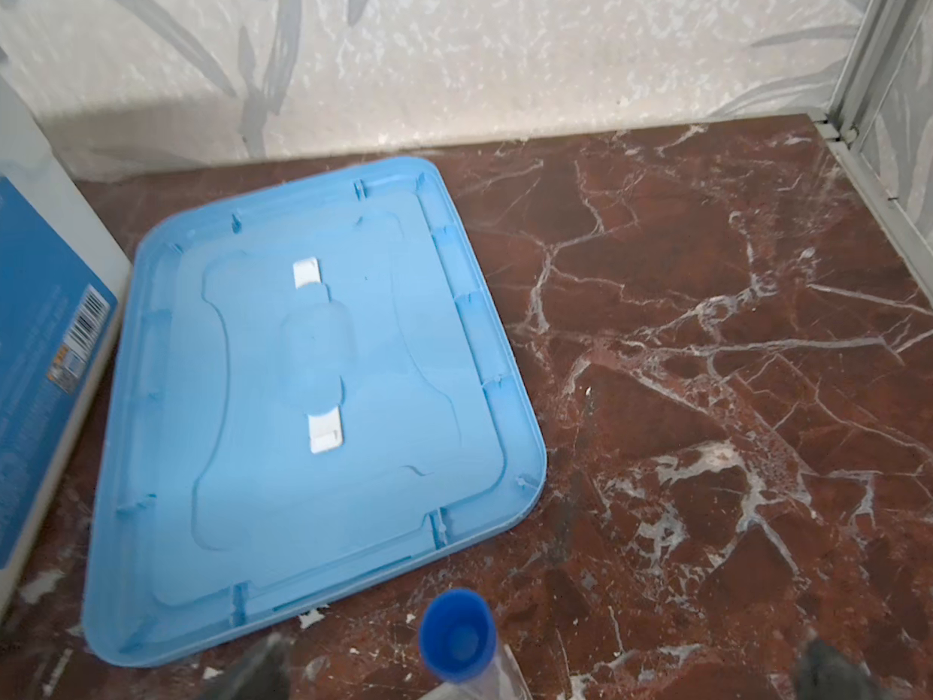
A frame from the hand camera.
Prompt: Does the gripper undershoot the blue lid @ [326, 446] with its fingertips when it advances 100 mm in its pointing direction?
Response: Yep.

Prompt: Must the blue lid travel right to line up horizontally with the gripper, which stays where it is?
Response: Yep.

